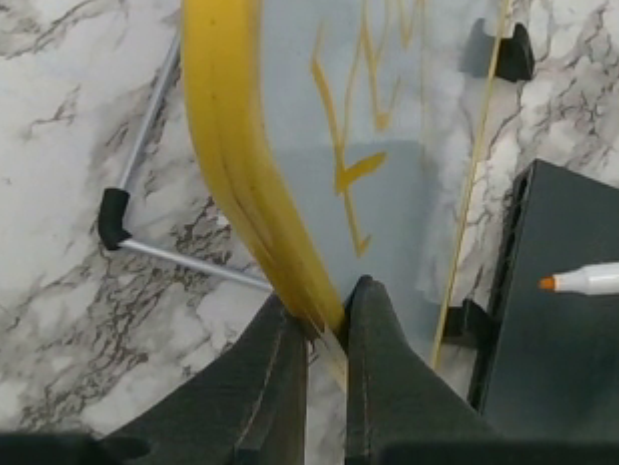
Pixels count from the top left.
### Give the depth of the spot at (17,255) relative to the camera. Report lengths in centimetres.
32.9 centimetres.

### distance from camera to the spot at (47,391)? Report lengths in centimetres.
31.6 centimetres.

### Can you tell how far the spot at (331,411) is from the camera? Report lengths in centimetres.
33.1 centimetres.

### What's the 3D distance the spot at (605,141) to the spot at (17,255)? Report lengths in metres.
0.285 metres.

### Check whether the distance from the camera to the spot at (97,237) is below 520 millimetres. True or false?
True.

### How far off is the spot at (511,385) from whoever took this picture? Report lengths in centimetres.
32.1 centimetres.

